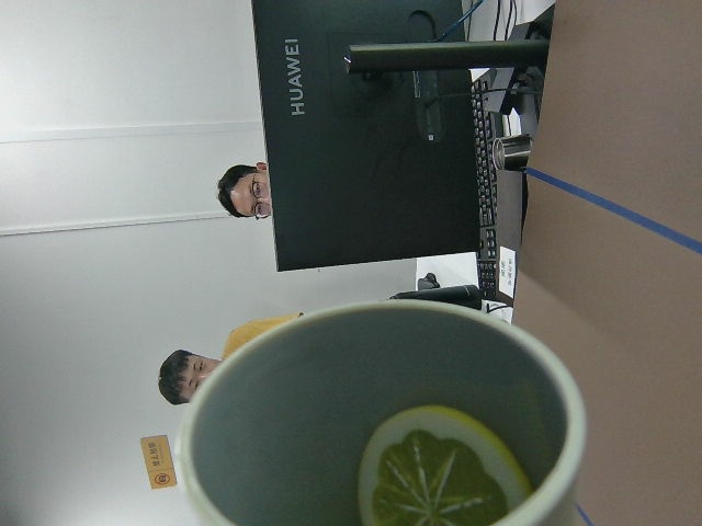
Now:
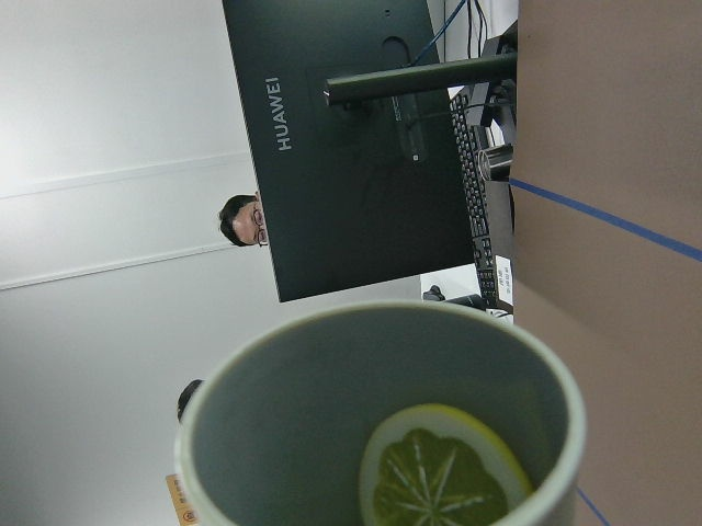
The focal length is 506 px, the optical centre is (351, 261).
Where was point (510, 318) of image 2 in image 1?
[509, 311]
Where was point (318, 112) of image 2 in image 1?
[336, 79]
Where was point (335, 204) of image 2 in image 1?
[344, 176]
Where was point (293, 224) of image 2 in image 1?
[299, 192]
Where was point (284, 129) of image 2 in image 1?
[299, 94]
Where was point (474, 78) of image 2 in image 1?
[500, 61]
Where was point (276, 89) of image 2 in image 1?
[295, 51]
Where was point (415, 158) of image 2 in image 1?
[430, 138]
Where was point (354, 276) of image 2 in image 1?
[357, 252]
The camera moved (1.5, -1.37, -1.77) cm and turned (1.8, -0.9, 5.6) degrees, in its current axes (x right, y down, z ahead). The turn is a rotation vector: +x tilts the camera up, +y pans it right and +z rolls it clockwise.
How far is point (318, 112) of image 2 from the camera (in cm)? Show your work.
In image 1: (336, 79)
Lens distortion: small
Without the rotation = (336, 79) rotated by (-1.8, 0.9, -5.6) degrees = (327, 99)
Parallax in y = 99 − 112 = -13 px
Pixels from centre = 99 − 261 = -162 px
Depth = (focal length × move down − pixels from centre × move ahead) ÷ parallax = (506 × (-1.37) − (-162) × (-1.77)) ÷ (-13) = (-693.22 − 286.74) ÷ (-13) = -979.96 ÷ (-13) = 75.4 cm
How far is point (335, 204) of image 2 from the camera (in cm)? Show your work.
In image 1: (344, 176)
Lens distortion: small
Without the rotation = (344, 176) rotated by (-1.8, 0.9, -5.6) degrees = (345, 193)
Parallax in y = 193 − 204 = -11 px
Pixels from centre = 193 − 261 = -68 px
Depth = (focal length × move down − pixels from centre × move ahead) ÷ parallax = (506 × (-1.37) − (-68) × (-1.77)) ÷ (-11) = (-693.22 − 120.36) ÷ (-11) = -813.58 ÷ (-11) = 74.0 cm
